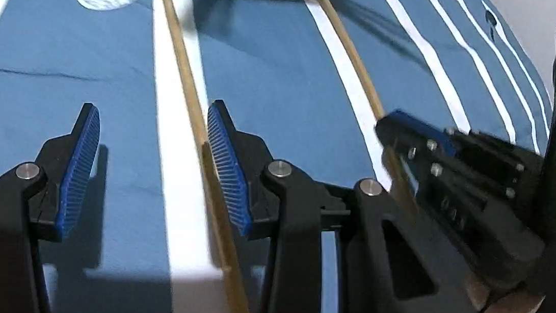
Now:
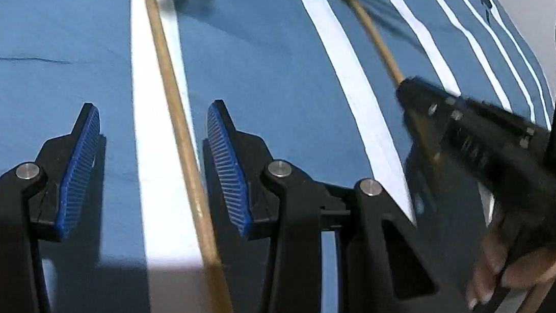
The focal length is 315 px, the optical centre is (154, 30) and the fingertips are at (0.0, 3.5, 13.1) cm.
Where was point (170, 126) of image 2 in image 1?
[193, 144]
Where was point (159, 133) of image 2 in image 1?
[182, 150]
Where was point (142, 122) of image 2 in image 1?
[166, 139]
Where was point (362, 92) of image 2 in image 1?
[370, 109]
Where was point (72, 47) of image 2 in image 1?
[96, 64]
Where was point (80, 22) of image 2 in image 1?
[104, 40]
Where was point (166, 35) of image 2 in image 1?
[189, 54]
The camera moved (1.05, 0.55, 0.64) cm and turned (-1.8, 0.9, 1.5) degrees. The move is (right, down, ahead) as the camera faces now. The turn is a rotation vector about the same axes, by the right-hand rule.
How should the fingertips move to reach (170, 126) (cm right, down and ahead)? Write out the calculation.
In image 1: (193, 144)
Lens distortion: too large to triangulate
Depth by eye ≈ 14.7 cm
Right of the camera = (x − centre x) × depth / focal length = (170 − 154) × 14.7 / 315 = 0.7 cm
Down from the camera = (y − centre y) × depth / focal length = (126 − 30) × 14.7 / 315 = 4.5 cm
Offset = (right, down, depth) − fingertips = (0.7, 4.5, 14.7) − (0.0, 3.5, 13.1) = (0.7, 1.0, 1.6) cm
Between the fingers? maybe
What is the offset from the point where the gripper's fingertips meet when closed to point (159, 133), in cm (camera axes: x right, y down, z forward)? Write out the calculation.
In image 1: (182, 150)
Lens distortion: small
With the camera's turn undone = (182, 150) rotated by (1.8, -0.9, -1.5) degrees = (180, 138)
Shift in x = 180 − 159 = 21 px
Pixels from centre = 180 − 154 = 26 px
Depth = (focal length × move right − pixels from centre × move ahead) / shift = (315 × 1.05 − 26 × 0.64) / 21 = (330.75 − 16.64) / 21 = 314.11 / 21 = 15.0 cm
Right of the camera ≈ 0.3 cm
Down from the camera ≈ 5.1 cm
Offset = (right, down, depth) − fingertips = (0.3, 5.1, 15.0) − (0.0, 3.5, 13.1) = (0.3, 1.6, 1.9) cm
Between the fingers? no
